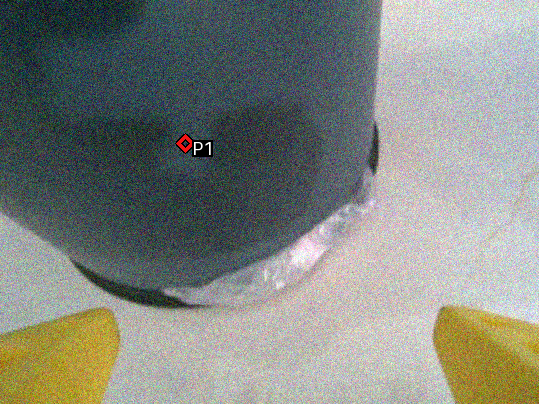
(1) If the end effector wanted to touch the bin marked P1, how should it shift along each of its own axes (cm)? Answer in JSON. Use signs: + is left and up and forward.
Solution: {"left_cm": 2.6, "up_cm": 4.6, "forward_cm": 2.4}
